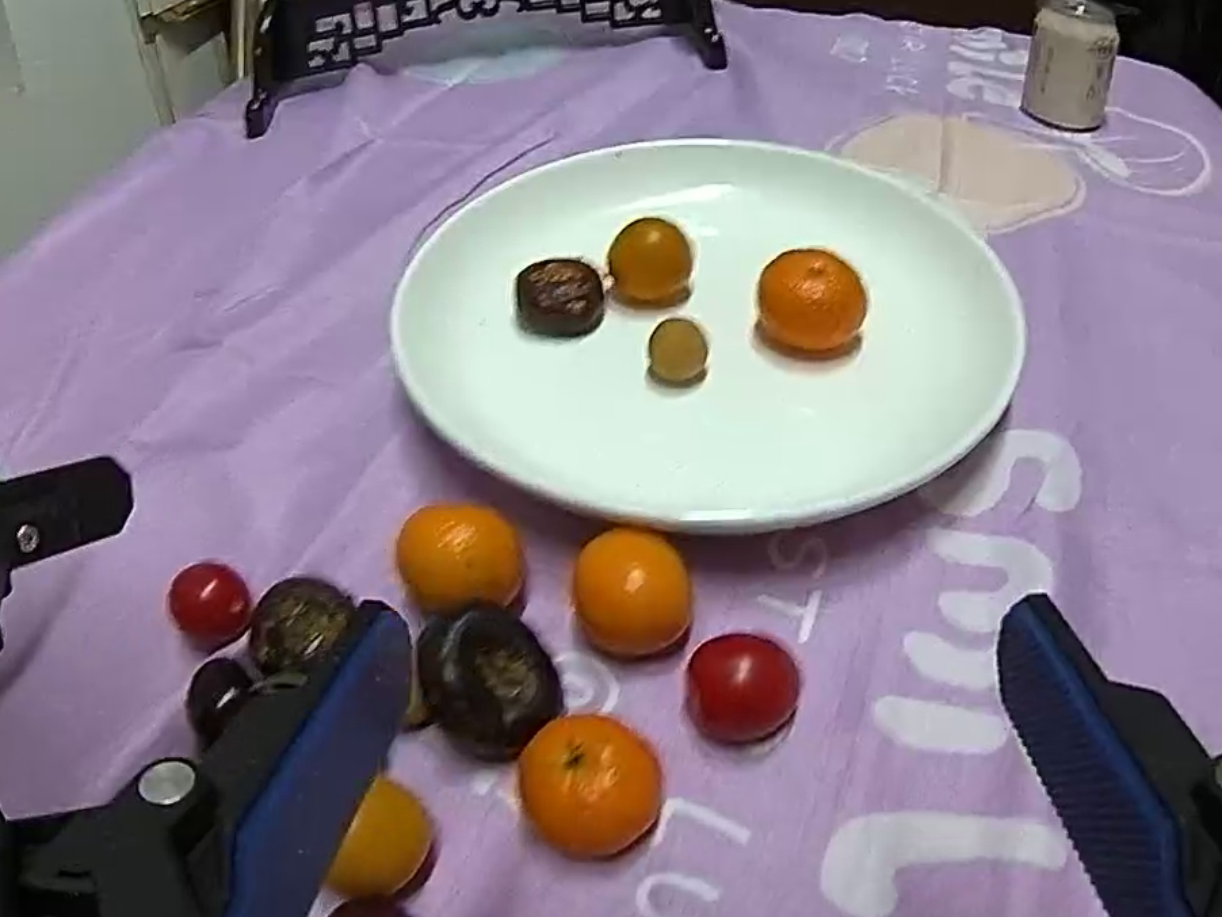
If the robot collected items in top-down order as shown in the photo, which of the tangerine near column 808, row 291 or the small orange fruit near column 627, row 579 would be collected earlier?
the tangerine
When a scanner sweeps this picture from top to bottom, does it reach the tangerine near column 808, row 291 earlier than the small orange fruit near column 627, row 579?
yes
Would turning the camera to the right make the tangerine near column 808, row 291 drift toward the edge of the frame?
no
